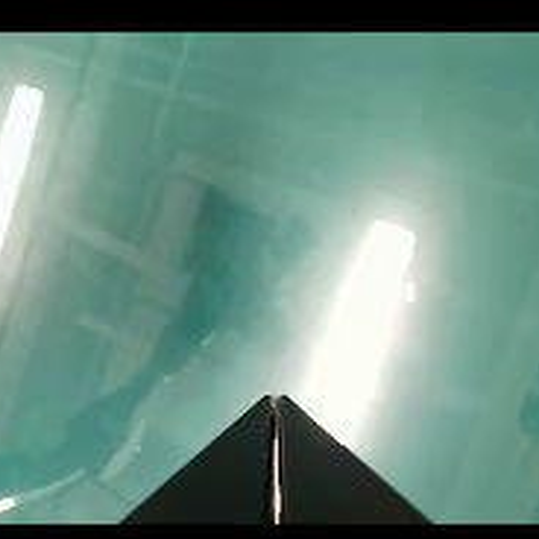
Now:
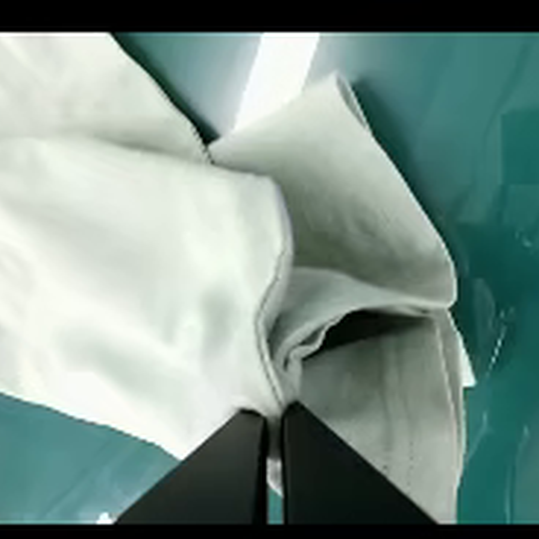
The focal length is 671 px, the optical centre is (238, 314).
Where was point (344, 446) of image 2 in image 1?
on the gripper
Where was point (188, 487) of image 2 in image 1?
on the gripper
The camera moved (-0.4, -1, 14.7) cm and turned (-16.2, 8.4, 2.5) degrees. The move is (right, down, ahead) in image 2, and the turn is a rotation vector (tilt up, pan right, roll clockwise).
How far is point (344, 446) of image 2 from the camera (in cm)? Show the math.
In image 1: it moves with the camera, so can't triangulate
Depth by eye ≈ 13.5 cm
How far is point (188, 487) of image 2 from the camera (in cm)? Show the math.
In image 1: it moves with the camera, so can't triangulate
Depth by eye ≈ 11.6 cm
